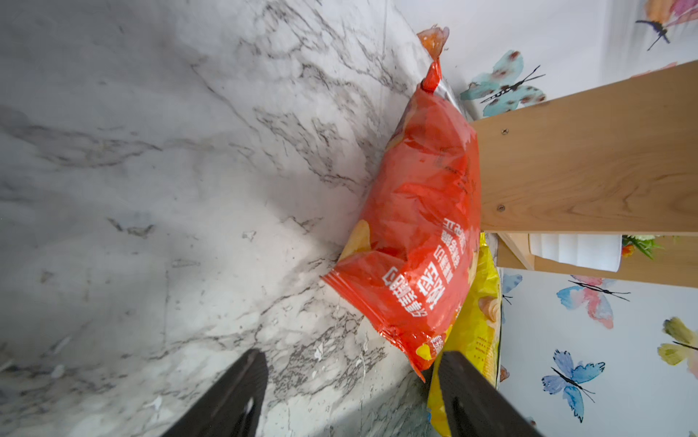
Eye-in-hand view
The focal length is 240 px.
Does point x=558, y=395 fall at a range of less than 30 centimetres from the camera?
Nope
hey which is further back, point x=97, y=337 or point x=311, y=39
point x=311, y=39
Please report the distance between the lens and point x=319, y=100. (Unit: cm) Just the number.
17.2
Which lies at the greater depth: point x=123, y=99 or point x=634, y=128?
point x=634, y=128
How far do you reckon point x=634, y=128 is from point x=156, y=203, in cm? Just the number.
39.3
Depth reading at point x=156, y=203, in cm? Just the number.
10.4
